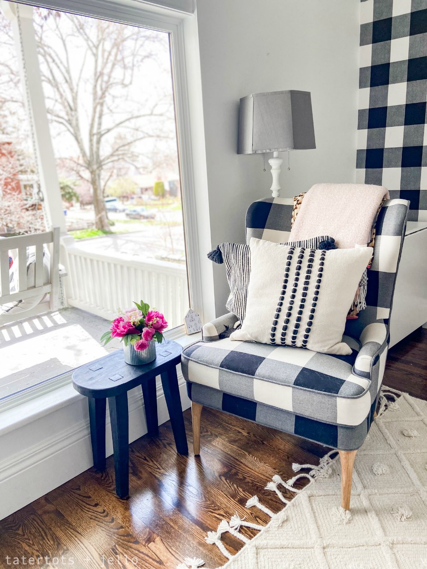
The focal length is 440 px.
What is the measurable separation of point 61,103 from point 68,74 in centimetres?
13

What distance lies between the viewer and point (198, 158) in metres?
2.12

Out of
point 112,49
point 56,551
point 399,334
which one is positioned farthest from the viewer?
point 399,334

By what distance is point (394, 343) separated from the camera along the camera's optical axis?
264cm

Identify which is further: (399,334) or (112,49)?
(399,334)

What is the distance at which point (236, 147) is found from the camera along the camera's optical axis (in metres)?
2.22

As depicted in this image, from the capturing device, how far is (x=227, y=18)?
2076mm

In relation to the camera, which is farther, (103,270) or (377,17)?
(377,17)

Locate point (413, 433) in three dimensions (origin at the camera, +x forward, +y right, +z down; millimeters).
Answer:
(1905, 861, 643)

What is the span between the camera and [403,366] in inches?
99.0

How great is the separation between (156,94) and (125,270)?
0.91m

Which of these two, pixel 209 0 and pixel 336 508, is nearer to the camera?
pixel 336 508

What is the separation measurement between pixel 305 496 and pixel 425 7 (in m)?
2.78

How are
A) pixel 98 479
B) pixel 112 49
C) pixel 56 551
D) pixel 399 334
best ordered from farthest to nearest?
pixel 399 334
pixel 112 49
pixel 98 479
pixel 56 551

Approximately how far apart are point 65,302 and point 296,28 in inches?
76.3

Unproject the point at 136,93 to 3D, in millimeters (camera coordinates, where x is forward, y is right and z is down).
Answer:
(2336, -408, -1012)

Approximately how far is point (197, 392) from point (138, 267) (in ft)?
2.76

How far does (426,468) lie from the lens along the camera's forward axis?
5.58 ft

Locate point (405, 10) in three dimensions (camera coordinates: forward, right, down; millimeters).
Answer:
(2705, 1175, -1679)

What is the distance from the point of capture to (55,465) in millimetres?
1713

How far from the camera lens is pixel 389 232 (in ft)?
5.83

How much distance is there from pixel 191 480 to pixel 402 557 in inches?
30.3

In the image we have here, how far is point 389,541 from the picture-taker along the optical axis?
1390mm
